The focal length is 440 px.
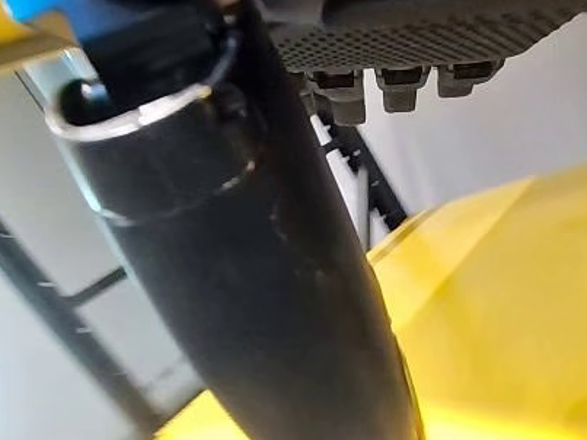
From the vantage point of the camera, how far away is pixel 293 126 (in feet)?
0.209

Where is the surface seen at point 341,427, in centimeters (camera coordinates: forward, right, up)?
(7.6, 0.8, -3.6)

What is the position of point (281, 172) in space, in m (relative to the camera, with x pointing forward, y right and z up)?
(0.062, -0.001, 0.007)

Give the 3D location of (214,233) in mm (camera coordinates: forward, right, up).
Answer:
(60, -10, -2)

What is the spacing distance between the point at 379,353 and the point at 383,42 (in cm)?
5.3

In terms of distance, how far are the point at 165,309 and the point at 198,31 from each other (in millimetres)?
39

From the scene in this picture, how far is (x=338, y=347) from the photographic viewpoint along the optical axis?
70 mm

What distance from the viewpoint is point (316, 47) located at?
0.240 feet

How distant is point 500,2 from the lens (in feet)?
0.189

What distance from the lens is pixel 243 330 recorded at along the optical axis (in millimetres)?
65

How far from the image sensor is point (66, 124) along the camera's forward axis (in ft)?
0.201

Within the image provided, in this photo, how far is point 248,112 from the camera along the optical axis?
0.192 ft

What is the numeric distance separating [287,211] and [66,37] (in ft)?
0.125

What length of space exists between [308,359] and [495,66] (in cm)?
8.0

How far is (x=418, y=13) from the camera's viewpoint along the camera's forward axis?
0.060m

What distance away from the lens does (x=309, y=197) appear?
65mm

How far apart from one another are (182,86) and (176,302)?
30mm

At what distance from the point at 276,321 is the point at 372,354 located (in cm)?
2.1
